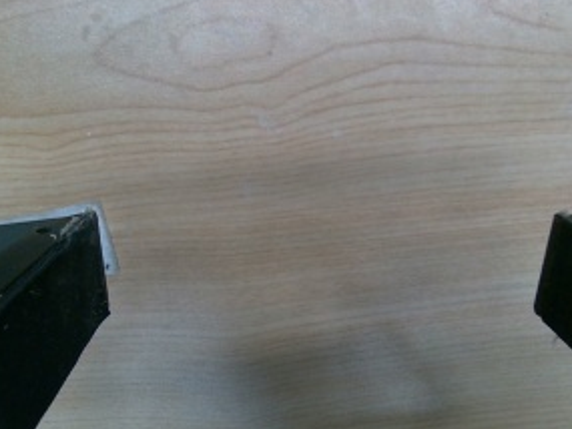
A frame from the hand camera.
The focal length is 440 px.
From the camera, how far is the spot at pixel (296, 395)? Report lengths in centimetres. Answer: around 12.6 cm
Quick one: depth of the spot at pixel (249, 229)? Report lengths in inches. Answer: around 4.6 in
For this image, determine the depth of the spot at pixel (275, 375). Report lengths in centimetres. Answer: around 12.5 cm
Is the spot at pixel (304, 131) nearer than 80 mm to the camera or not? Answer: nope
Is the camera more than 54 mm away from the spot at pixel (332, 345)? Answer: yep
